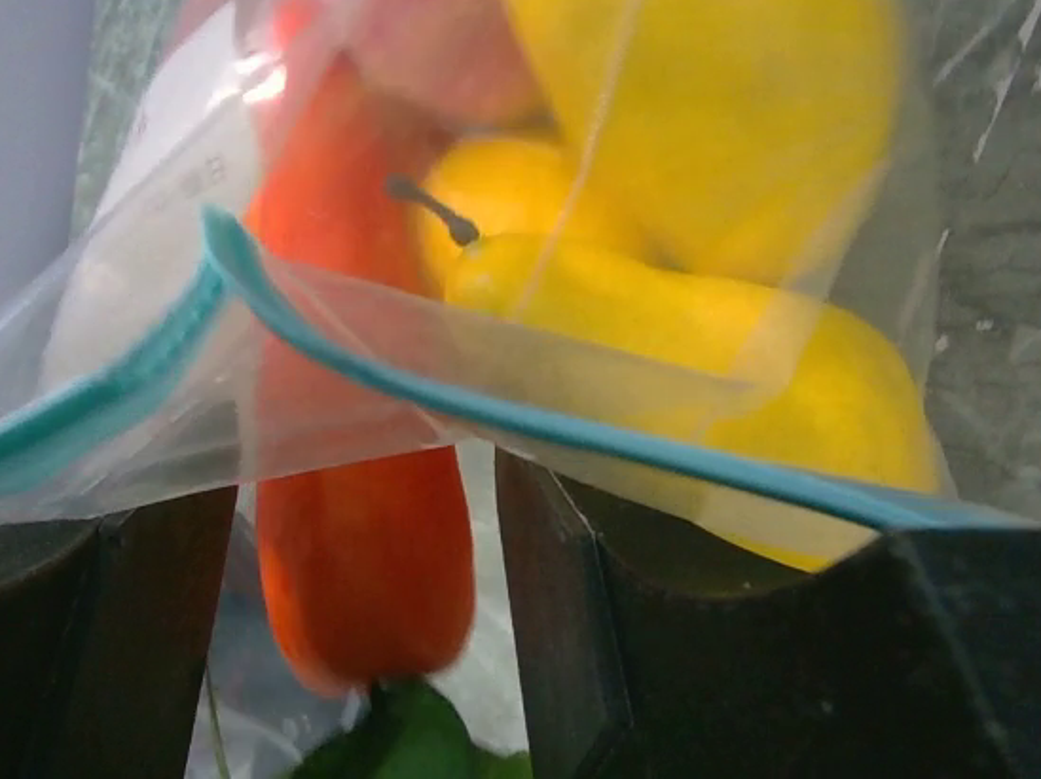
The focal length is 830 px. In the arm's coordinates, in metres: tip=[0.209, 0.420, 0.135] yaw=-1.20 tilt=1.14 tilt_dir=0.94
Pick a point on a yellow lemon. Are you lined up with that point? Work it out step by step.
Yellow lemon: pixel (662, 54)
Going straight down, the gripper lands at: (369, 423)
Error right in the picture ≈ 0.034 m
Error up in the picture ≈ 0.067 m
Picture right, in the arm's axes = (cos(yaw), sin(yaw)) = (cos(-1.20), sin(-1.20)) = (0.362, -0.932)
Picture up, in the arm's axes = (-sin(yaw), cos(yaw)) = (0.932, 0.362)
Move = error right · picture right + error up · picture up = 0.034 · (0.362, -0.932) + 0.067 · (0.932, 0.362) = (0.075, -0.007) m
Target = tip + move = (0.209, 0.420) + (0.075, -0.007) = (0.284, 0.413) m
Distance to move = √(0.075² + (-0.007)²) = 0.075 m
Lined up (within 0.02 m)? 0.075 ≥ 0.02, so no
